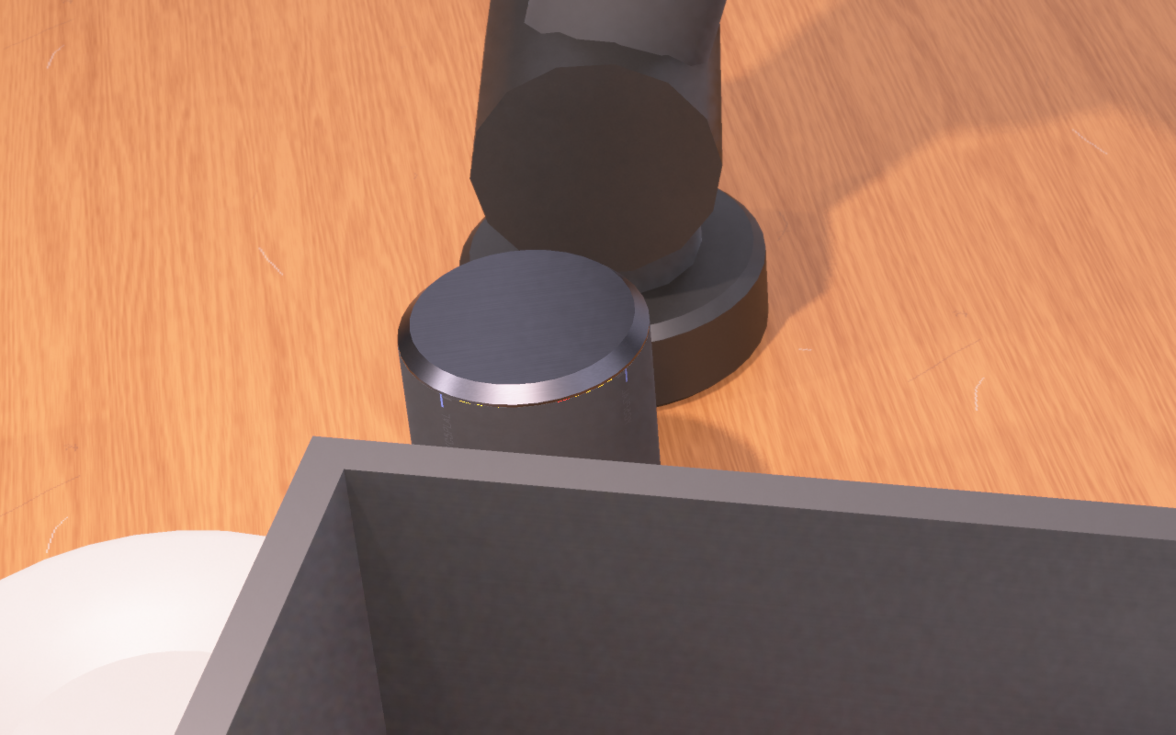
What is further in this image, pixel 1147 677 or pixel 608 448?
pixel 608 448

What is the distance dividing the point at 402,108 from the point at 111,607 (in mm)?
310

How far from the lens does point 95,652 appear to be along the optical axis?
881 mm

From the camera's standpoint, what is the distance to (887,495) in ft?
1.91

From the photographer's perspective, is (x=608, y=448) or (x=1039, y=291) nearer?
(x=608, y=448)

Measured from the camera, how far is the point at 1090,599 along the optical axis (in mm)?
580

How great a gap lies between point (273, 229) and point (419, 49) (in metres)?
0.13

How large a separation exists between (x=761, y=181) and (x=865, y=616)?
49.1cm

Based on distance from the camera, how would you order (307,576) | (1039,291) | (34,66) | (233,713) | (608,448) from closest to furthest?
1. (233,713)
2. (307,576)
3. (608,448)
4. (1039,291)
5. (34,66)

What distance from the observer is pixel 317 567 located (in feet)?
1.94

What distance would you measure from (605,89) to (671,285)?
9.4cm

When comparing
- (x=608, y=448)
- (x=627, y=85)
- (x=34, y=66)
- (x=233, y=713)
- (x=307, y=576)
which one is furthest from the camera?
(x=34, y=66)

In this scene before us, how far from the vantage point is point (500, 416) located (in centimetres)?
80.5

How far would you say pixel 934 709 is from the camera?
0.61 metres

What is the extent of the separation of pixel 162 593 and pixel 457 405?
14.0 centimetres

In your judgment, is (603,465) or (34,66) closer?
(603,465)

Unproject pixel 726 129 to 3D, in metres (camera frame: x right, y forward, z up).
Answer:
(0.054, 1.102, 0.092)

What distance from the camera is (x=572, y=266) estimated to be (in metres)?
0.85

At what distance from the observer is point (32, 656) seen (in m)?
0.88

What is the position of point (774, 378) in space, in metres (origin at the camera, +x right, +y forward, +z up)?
(0.064, 0.975, -0.004)

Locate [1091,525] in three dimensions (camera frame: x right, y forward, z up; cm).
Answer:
(10.1, 57.1, -3.2)

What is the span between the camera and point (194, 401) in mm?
989

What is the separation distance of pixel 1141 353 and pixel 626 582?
0.41m
